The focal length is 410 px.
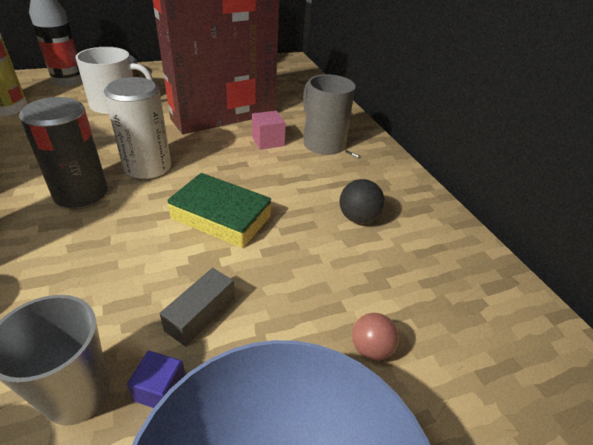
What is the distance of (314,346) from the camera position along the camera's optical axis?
31.4cm

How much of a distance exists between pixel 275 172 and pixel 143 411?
367mm

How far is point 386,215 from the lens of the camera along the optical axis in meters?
0.55

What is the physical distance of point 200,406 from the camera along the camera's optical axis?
11.88 inches

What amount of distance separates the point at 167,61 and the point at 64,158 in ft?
0.78

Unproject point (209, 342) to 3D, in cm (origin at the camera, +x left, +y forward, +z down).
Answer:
(8.2, 38.9, 11.3)

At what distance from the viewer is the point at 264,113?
65.9 centimetres

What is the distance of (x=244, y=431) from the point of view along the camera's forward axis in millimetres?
319

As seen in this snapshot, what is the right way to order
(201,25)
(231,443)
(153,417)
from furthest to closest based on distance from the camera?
(201,25)
(231,443)
(153,417)

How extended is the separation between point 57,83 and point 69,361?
684mm

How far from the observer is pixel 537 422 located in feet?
1.16

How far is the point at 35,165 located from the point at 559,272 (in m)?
0.69

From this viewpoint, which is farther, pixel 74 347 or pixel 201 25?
pixel 201 25

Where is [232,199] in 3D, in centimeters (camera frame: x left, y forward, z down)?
(7.9, 50.5, -2.9)

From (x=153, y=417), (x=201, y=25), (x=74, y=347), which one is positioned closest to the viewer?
(x=153, y=417)

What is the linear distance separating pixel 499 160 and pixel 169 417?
0.47 meters

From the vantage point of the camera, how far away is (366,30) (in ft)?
2.48

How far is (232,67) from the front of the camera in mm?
649

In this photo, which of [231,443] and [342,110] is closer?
[231,443]

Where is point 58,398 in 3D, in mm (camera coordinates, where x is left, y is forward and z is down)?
(166, 288, 123)

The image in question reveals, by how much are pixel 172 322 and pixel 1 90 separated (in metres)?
0.55

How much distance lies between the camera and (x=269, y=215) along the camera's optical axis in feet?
1.72
